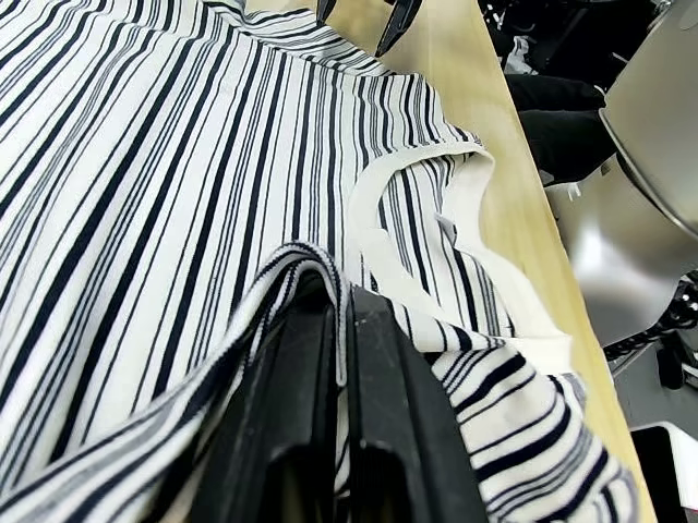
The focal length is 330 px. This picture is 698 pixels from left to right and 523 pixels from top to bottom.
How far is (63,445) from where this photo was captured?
75 millimetres

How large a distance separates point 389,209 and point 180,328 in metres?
0.110

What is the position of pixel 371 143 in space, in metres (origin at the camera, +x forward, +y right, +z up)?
(0.198, 0.012, 0.082)

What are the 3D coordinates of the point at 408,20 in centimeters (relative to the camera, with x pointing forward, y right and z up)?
(23.0, 4.0, 18.1)

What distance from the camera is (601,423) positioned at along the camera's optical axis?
13.9 centimetres

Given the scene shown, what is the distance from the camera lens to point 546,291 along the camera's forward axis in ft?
0.588

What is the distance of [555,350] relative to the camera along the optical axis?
13.3cm

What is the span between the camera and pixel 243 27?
224 mm

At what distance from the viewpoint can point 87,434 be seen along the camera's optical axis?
0.078 m

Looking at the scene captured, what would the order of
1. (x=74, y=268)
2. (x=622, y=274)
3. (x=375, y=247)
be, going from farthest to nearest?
(x=622, y=274) → (x=375, y=247) → (x=74, y=268)

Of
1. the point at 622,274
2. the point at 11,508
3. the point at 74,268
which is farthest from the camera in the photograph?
the point at 622,274

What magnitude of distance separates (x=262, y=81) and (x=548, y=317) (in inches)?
7.94

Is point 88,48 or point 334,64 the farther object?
point 334,64

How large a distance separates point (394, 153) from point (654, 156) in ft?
0.450

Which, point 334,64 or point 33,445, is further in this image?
point 334,64

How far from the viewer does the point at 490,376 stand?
0.362ft

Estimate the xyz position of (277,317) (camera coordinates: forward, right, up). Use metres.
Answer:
(0.098, -0.022, -0.011)

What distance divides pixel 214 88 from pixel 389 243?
0.128 metres

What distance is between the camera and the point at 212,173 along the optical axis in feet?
0.463

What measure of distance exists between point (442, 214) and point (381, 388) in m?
0.137

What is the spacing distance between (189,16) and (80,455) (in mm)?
245

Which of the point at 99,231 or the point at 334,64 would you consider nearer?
the point at 99,231

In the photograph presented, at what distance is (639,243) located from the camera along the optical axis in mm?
197
